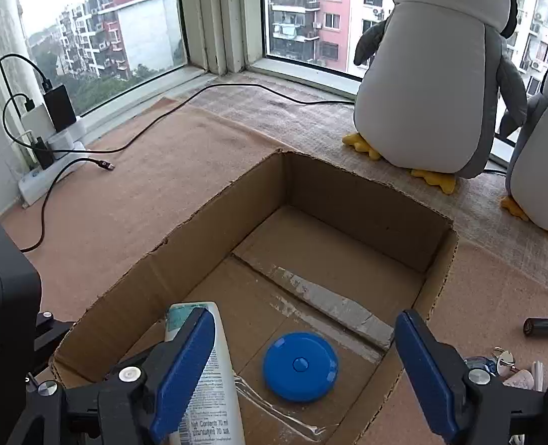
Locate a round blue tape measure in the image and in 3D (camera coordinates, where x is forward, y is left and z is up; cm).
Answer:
(300, 365), at (18.6, -1.6, -9.4)

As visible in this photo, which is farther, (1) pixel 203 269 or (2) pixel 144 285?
(1) pixel 203 269

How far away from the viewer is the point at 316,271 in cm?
25.0

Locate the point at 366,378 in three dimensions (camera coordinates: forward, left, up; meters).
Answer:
(0.188, -0.062, -0.108)

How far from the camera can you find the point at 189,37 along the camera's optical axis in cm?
53.1

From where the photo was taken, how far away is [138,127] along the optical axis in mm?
460

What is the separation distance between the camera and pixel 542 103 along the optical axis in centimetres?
21.3

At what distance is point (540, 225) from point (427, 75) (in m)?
0.217

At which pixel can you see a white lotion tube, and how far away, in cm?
(207, 390), 16.3 cm

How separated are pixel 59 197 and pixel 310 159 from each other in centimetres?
34.8

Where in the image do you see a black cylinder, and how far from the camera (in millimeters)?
[546,326], 177 millimeters

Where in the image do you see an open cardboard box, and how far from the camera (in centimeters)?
(367,204), 24.5 centimeters

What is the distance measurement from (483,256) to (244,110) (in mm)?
392

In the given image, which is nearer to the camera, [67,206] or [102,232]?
[102,232]

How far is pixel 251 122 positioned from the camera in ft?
1.433

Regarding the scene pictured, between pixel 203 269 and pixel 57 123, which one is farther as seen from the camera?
pixel 57 123

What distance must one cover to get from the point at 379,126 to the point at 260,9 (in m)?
0.380

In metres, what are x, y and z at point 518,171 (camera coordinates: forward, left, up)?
(0.263, -0.270, 0.060)

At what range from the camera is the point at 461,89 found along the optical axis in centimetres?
24.9

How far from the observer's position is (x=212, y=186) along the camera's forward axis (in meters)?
0.340

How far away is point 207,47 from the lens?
1.786 feet
